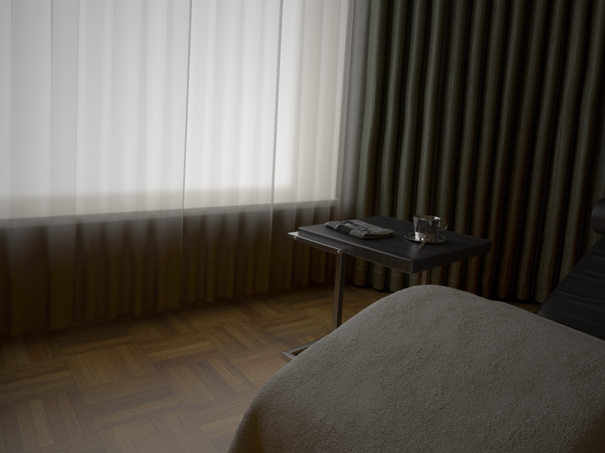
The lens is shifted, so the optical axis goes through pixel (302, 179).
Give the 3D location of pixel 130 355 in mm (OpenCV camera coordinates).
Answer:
(-648, 665, 1964)

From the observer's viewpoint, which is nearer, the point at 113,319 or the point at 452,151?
the point at 113,319

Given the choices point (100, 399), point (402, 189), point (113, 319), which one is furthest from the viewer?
point (402, 189)

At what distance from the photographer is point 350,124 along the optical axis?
277 cm

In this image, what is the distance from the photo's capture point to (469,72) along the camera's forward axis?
262cm

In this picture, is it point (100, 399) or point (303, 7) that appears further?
point (303, 7)

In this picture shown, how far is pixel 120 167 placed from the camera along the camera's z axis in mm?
2146

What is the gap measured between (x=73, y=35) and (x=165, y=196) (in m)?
0.73

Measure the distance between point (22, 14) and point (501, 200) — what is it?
2315mm

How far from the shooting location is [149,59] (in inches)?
85.3

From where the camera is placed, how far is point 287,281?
8.80ft

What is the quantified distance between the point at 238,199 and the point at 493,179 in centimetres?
131

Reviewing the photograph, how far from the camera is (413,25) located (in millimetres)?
2644

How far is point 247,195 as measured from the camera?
2522 mm

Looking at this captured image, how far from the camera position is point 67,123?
1997 mm

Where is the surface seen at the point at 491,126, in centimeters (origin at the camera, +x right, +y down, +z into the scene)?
(96, -27, 264)

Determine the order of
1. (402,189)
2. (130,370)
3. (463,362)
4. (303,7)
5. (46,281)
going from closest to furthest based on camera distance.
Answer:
(463,362) → (130,370) → (46,281) → (303,7) → (402,189)

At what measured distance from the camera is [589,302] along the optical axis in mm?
1668

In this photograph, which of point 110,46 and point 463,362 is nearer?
point 463,362

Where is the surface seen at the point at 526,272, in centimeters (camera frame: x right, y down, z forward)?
(118, 49, 275)

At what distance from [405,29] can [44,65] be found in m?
1.69

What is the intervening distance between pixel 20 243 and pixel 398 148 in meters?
1.82

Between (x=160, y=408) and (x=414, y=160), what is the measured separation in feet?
5.61
